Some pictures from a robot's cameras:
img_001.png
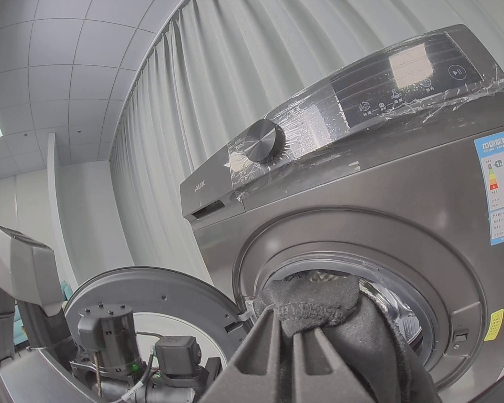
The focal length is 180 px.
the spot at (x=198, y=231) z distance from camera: 420 millimeters
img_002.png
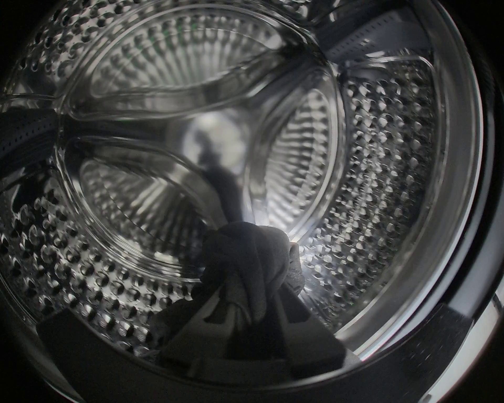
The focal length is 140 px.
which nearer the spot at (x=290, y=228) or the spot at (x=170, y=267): The spot at (x=170, y=267)
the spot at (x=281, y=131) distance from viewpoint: 189 millimeters
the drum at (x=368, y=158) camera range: 188 millimeters
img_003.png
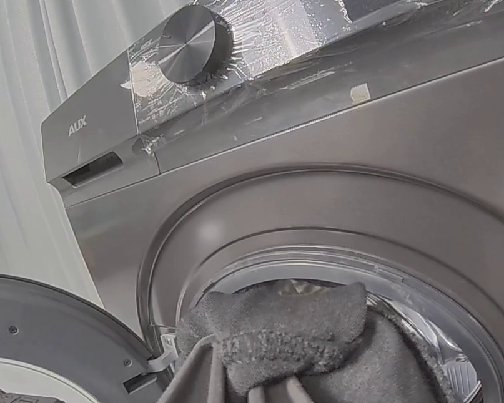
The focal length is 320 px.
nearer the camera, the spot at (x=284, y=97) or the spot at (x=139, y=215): The spot at (x=284, y=97)
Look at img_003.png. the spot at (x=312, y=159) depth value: 211 millimeters
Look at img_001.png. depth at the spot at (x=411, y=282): 147 millimeters
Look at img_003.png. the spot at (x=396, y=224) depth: 206 millimeters
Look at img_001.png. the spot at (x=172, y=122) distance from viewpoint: 1377 millimeters
